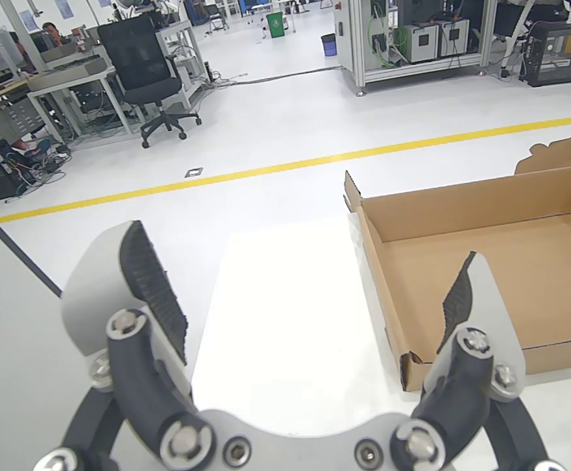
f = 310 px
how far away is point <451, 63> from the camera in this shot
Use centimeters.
276.7 cm
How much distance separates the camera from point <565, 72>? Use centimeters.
230.3 cm
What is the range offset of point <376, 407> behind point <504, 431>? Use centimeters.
20.4 cm
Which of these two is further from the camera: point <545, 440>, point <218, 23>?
Point <218, 23>
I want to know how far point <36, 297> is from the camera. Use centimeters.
52.9 cm
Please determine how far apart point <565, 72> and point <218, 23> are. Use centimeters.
639.9 cm
